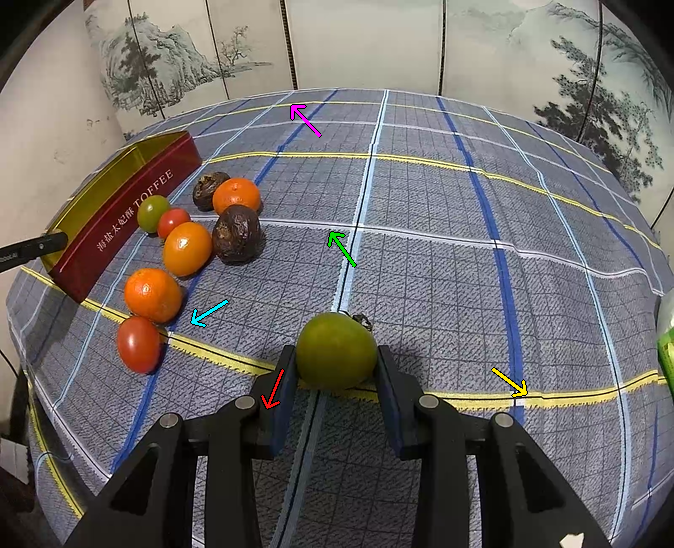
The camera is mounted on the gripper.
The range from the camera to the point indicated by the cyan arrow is 5.7 inches.
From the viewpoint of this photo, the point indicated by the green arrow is 7.0 inches away.
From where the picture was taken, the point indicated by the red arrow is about 2.9 inches away.
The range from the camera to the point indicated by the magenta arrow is 14.7 inches.
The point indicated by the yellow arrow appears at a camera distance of 4.1 inches.
